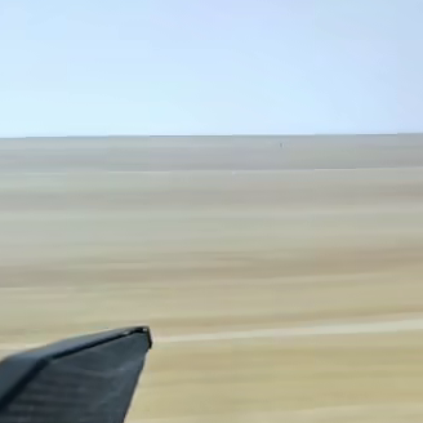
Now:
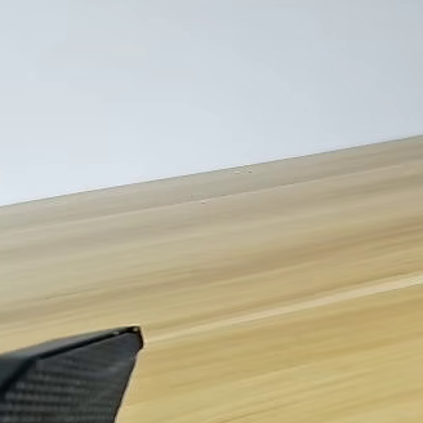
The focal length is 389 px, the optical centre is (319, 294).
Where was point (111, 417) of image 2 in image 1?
on the gripper
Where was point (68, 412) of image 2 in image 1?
on the gripper
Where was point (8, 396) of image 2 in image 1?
on the gripper
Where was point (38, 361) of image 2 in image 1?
on the gripper
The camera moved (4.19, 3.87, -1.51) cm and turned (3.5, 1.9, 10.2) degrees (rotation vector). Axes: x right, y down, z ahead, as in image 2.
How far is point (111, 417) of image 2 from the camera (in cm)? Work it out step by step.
In image 1: it moves with the camera, so can't triangulate
Estimated depth ≈ 8.5 cm
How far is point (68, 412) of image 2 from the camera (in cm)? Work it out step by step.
In image 1: it moves with the camera, so can't triangulate
Estimated depth ≈ 6.9 cm
